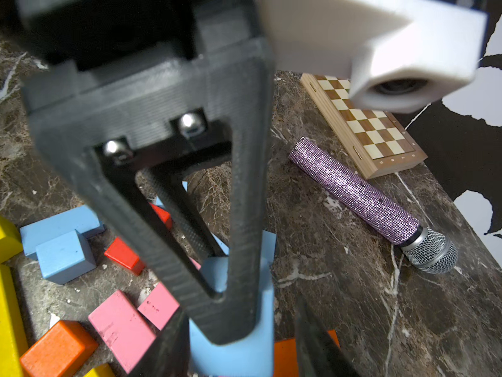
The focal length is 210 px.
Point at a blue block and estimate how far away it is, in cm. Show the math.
Pixel: (65, 257)
Opposite edges: (56, 237), (73, 278)
Apparent size = sqrt((73 - 56)^2 + (278 - 237)^2) = 44 px
True size ≈ 3.7 cm
Depth = focal length * true size / apparent size = 210 * 3.7 / 44 = 17.7 cm
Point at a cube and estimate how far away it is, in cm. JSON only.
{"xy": [59, 354], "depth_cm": 14.8}
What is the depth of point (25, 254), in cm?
18.3
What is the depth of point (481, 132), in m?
0.340
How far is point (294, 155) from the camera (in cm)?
30.9
